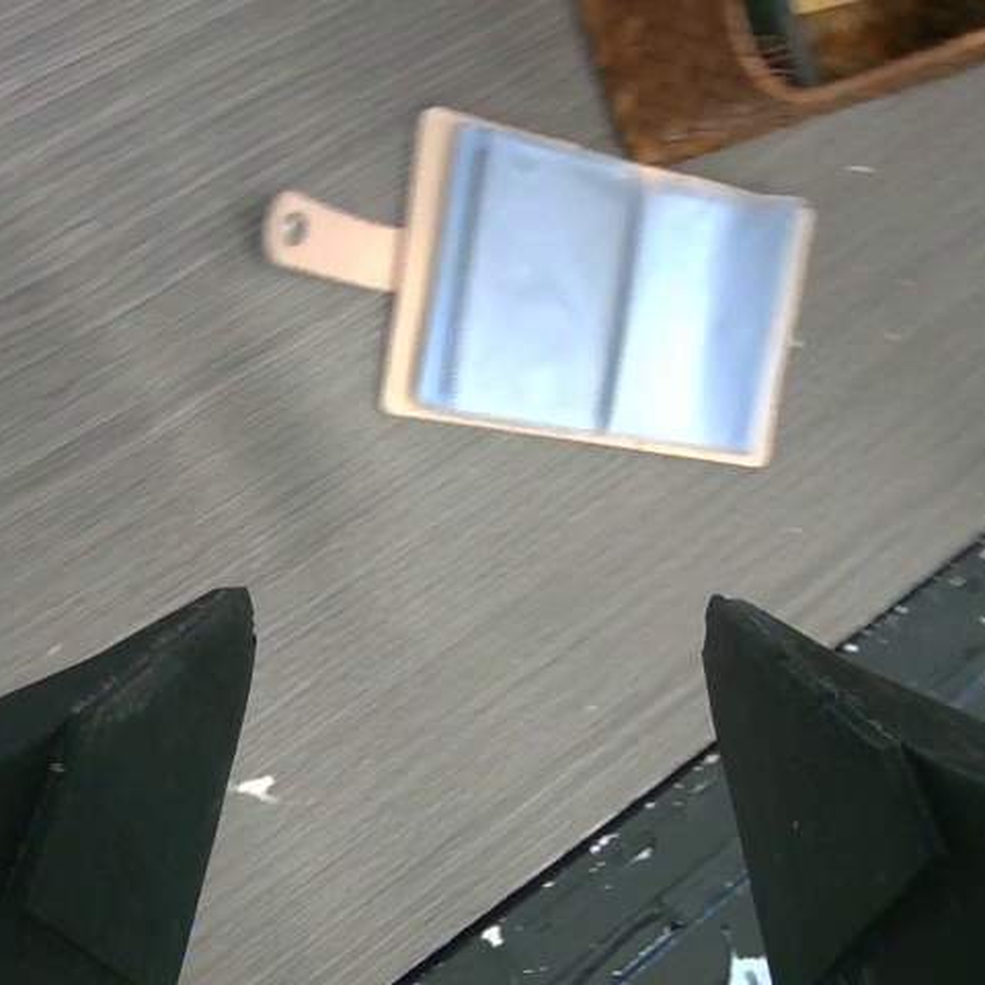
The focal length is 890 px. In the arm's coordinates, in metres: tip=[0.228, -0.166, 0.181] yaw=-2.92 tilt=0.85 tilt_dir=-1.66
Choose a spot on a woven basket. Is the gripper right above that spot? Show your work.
Woven basket: pixel (698, 91)
Spot straight below the gripper: (317, 510)
Error right in the image ≈ 0.111 m
Error up in the image ≈ 0.135 m
Image right, in the arm's axes = (cos(yaw), sin(yaw)) = (cos(-2.92), sin(-2.92)) = (-0.976, -0.220)
Image up, in the arm's axes = (-sin(yaw), cos(yaw)) = (0.220, -0.976)
Move = error right × image right + error up × image up = 0.111 × (-0.976, -0.220) + 0.135 × (0.220, -0.976) = (-0.079, -0.156) m
New position = tip + move = (0.228, -0.166) + (-0.079, -0.156) = (0.149, -0.322) m
Distance to move = √((-0.079)² + (-0.156)²) = 0.175 m
Lined up (within 0.02 m)? 0.175 ≥ 0.02, so no
